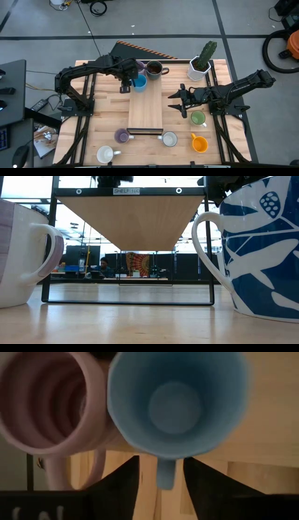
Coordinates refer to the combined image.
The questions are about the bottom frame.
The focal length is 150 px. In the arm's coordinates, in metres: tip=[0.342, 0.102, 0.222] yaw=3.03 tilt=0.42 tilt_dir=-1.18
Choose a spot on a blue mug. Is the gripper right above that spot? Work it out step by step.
Blue mug: at (177, 403)
Spot straight below the gripper: (172, 453)
Offset right in the image ≈ 0.008 m
Offset up in the image ≈ 0.051 m
Image right, in the arm's axes = (cos(yaw), sin(yaw)) = (cos(3.03), sin(3.03)) = (-0.994, 0.111)
Image up, in the arm's axes = (-sin(yaw), cos(yaw)) = (-0.111, -0.994)
Move = offset right × image right + offset up × image up = 0.008 × (-0.994, 0.111) + 0.051 × (-0.111, -0.994) = (-0.014, -0.050) m
New position = tip + move = (0.342, 0.102) + (-0.014, -0.050) = (0.328, 0.052) m
Distance to move = √((-0.014)² + (-0.050)²) = 0.052 m
Lined up (within 0.02 m)? 0.052 ≥ 0.02, so no
